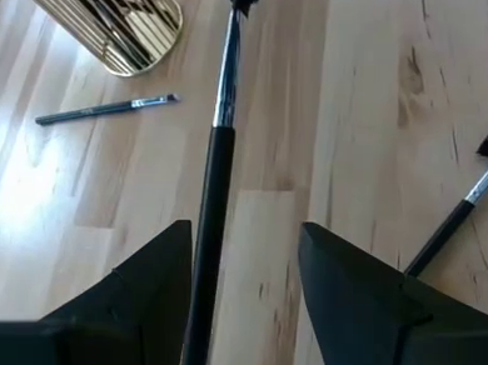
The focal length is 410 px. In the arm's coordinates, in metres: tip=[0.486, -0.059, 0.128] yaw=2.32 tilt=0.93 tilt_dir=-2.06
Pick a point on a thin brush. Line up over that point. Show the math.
Thin brush: at (106, 109)
Going straight down, the gripper lands at: (329, 314)
Gap right in the picture ~ -0.149 m
Gap up in the picture ~ 0.163 m
Picture right, in the arm's axes = (cos(yaw), sin(yaw)) = (cos(2.32), sin(2.32)) = (-0.681, 0.732)
Picture up, in the arm's axes = (-sin(yaw), cos(yaw)) = (-0.732, -0.681)
Move = gap right * picture right + gap up * picture up = -0.149 * (-0.681, 0.732) + 0.163 * (-0.732, -0.681) = (-0.018, -0.220) m
New position = tip + move = (0.486, -0.059) + (-0.018, -0.220) = (0.468, -0.279) m
Length of the move = sqrt((-0.018)**2 + (-0.220)**2) = 0.221 m
Already lined up (within 0.02 m)? 0.221 >= 0.02, so no
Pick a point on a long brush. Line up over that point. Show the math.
Long brush: at (215, 158)
Going straight down, the gripper lands at: (329, 314)
Gap right in the picture ~ -0.009 m
Gap up in the picture ~ 0.027 m
Picture right, in the arm's axes = (cos(yaw), sin(yaw)) = (cos(2.32), sin(2.32)) = (-0.681, 0.732)
Picture up, in the arm's axes = (-sin(yaw), cos(yaw)) = (-0.732, -0.681)
Move = gap right * picture right + gap up * picture up = -0.009 * (-0.681, 0.732) + 0.027 * (-0.732, -0.681) = (-0.014, -0.025) m
New position = tip + move = (0.486, -0.059) + (-0.014, -0.025) = (0.472, -0.084) m
Length of the move = sqrt((-0.014)**2 + (-0.025)**2) = 0.029 m
Already lined up (within 0.02 m)? 0.029 >= 0.02, so no
